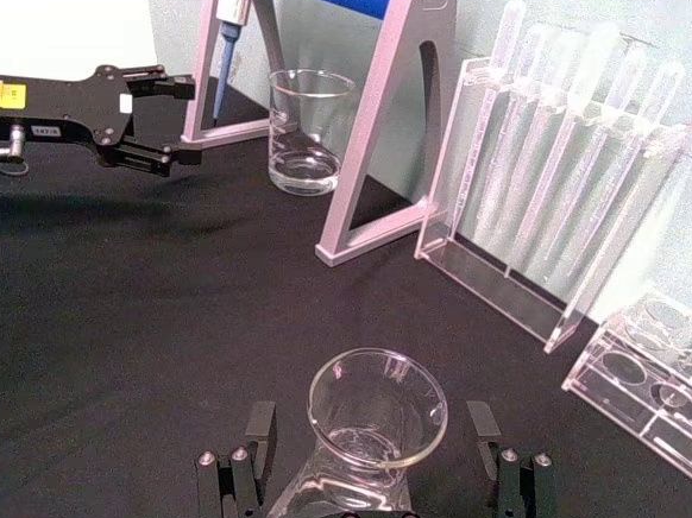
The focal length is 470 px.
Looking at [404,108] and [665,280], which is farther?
[404,108]

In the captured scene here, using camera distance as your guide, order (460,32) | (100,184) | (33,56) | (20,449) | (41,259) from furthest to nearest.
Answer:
(33,56), (100,184), (460,32), (41,259), (20,449)

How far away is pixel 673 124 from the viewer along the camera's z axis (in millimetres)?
324

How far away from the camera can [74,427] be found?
284 millimetres

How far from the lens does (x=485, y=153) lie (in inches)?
17.20

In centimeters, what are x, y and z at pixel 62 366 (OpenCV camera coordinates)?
(-19.4, 7.4, 31.7)

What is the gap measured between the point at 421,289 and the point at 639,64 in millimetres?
231

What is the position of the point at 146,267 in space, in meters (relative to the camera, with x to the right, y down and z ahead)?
(-0.173, 0.008, 0.406)

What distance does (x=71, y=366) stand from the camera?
1.043 feet

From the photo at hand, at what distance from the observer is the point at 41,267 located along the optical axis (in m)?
0.391

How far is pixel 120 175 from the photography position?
524 millimetres

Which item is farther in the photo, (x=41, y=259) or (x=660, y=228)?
(x=41, y=259)

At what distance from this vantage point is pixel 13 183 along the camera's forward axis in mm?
486

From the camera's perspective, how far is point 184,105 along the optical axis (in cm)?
69.2

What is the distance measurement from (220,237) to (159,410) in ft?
0.642

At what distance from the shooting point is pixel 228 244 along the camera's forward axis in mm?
447

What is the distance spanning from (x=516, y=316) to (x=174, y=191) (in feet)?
1.220

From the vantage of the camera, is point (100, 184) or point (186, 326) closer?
point (186, 326)

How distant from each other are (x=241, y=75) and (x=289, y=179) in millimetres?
328

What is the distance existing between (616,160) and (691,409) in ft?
0.600

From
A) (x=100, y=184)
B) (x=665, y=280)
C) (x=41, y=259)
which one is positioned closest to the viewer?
(x=665, y=280)

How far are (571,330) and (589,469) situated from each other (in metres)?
0.123

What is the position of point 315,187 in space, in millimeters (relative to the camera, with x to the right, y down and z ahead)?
(-34, -81, 530)
